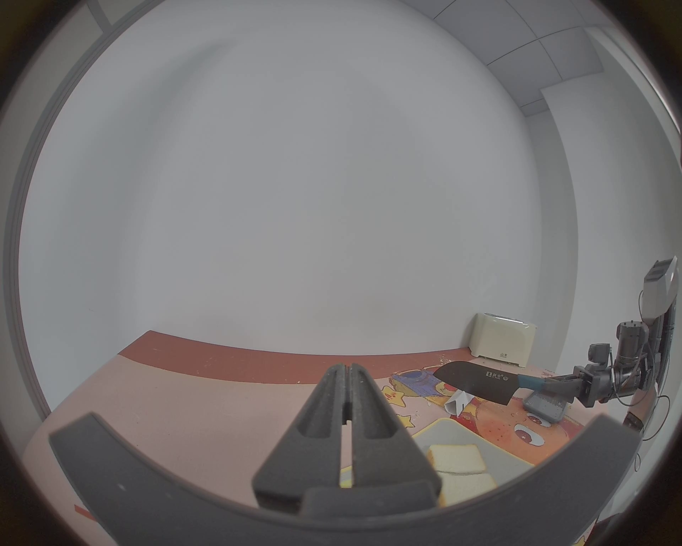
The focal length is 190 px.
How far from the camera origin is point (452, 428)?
0.21m

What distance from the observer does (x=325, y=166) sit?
15.57 inches

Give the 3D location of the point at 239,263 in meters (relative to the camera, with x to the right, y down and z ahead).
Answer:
(-0.210, -0.021, 0.347)

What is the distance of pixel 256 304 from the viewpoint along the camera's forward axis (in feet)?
1.20

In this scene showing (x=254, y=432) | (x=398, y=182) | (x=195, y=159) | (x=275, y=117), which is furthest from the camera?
(x=398, y=182)

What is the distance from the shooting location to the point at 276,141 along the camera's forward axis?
349 mm

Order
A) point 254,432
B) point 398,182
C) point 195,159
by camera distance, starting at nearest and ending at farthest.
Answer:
point 254,432
point 195,159
point 398,182

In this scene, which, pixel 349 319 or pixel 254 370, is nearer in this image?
pixel 254 370

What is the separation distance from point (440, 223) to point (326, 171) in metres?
0.39

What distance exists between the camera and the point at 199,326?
0.32 metres

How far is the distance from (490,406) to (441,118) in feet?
3.01

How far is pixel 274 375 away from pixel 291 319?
0.13 meters

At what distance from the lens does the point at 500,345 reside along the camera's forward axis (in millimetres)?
512

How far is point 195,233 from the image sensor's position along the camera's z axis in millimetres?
308

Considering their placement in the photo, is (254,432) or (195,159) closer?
(254,432)

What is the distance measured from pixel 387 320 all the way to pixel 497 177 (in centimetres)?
92.2

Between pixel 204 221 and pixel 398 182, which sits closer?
pixel 204 221

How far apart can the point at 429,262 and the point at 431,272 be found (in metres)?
0.03

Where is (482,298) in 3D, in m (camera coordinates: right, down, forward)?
(0.601, 0.105, 0.675)

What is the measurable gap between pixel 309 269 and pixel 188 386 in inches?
12.21

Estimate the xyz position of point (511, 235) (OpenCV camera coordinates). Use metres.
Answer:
(0.902, -0.203, 0.766)

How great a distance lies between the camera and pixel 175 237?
0.959ft

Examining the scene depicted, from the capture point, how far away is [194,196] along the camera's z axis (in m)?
0.30
